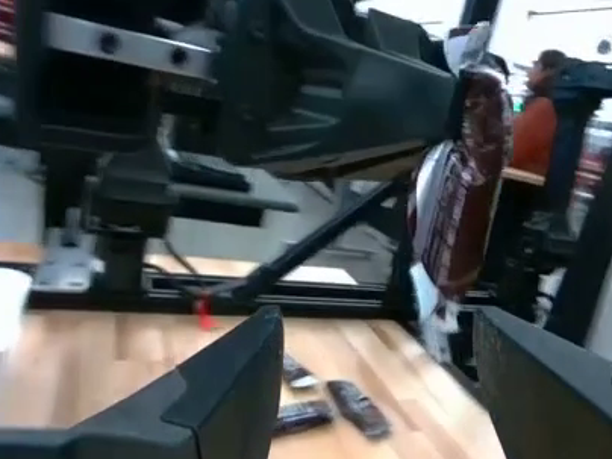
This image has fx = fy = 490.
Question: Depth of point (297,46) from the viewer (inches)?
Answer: 5.6 inches

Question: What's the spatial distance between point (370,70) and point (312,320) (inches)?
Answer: 20.4 inches

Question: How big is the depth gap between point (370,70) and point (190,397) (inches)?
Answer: 2.5 inches

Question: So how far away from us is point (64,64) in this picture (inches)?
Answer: 5.8 inches

